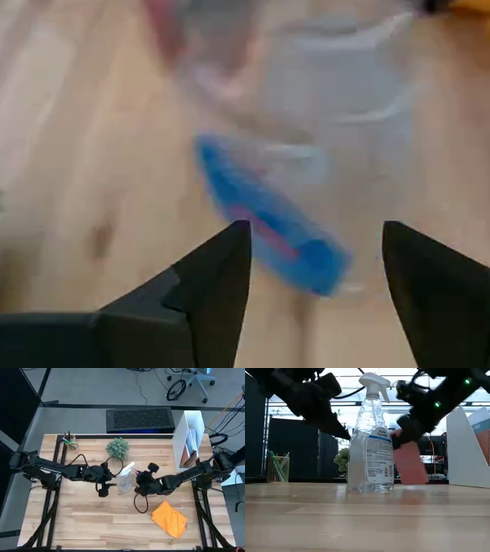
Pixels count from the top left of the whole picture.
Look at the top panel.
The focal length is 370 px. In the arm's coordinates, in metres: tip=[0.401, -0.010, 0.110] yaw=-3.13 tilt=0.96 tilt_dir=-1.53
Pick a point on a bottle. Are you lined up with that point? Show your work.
Bottle: pixel (295, 136)
Where the gripper would land, going straight down: (315, 331)
Offset right in the picture ≈ -0.009 m
Offset up in the picture ≈ 0.139 m
Picture right, in the arm's axes = (cos(yaw), sin(yaw)) = (cos(-3.13), sin(-3.13)) = (-1.000, -0.012)
Picture up, in the arm's axes = (-sin(yaw), cos(yaw)) = (0.012, -1.000)
Move = offset right × picture right + offset up × picture up = -0.009 × (-1.000, -0.012) + 0.139 × (0.012, -1.000) = (0.011, -0.139) m
New position = tip + move = (0.401, -0.010) + (0.011, -0.139) = (0.412, -0.149) m
Distance to move = √(0.011² + (-0.139)²) = 0.139 m
Lined up (within 0.02 m)? 0.139 ≥ 0.02, so no
